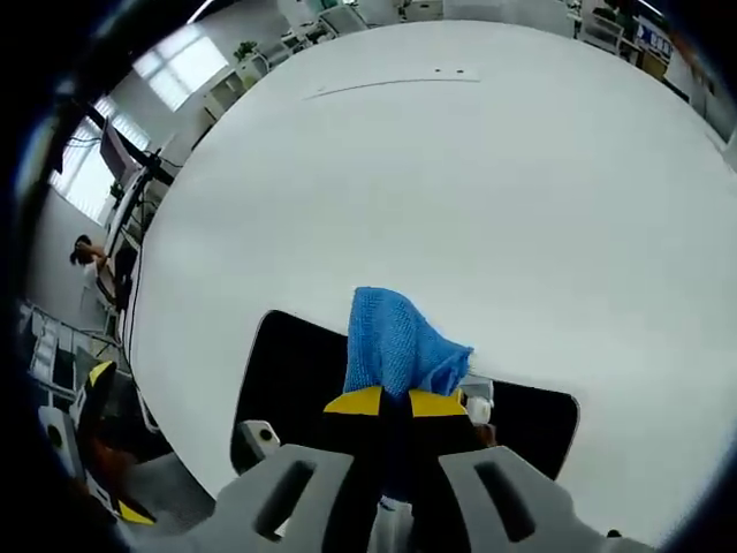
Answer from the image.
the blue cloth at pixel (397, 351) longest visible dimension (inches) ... 2.5
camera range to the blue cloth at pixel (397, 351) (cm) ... 11.0
